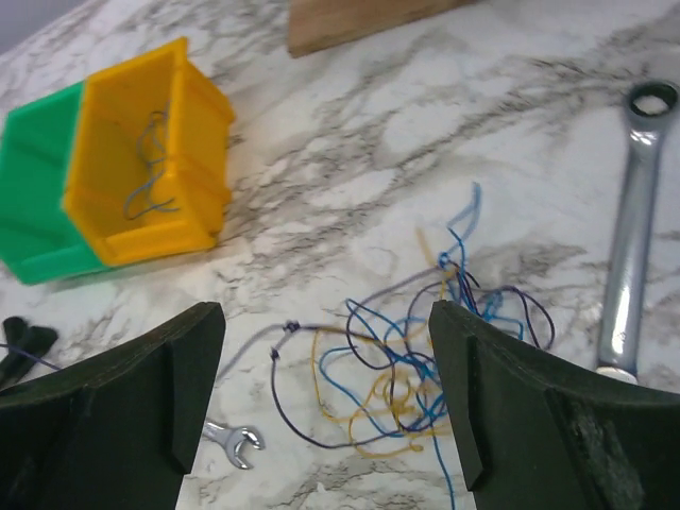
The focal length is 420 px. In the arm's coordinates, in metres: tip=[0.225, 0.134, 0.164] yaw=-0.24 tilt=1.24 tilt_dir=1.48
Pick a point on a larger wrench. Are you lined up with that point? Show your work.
Larger wrench: pixel (635, 222)
Where the gripper would land if lowered straight down: (422, 355)
Gap right in the picture ≈ 0.138 m
Gap up in the picture ≈ 0.072 m
Picture right, in the arm's axes = (cos(yaw), sin(yaw)) = (cos(-0.24), sin(-0.24)) = (0.971, -0.238)
Picture up, in the arm's axes = (-sin(yaw), cos(yaw)) = (0.238, 0.971)
Move = gap right * picture right + gap up * picture up = 0.138 * (0.971, -0.238) + 0.072 * (0.238, 0.971) = (0.151, 0.037) m
New position = tip + move = (0.225, 0.134) + (0.151, 0.037) = (0.376, 0.171) m
Distance to move = sqrt(0.151^2 + 0.037^2) = 0.155 m
Lined up (within 0.02 m)? 0.155 >= 0.02, so no
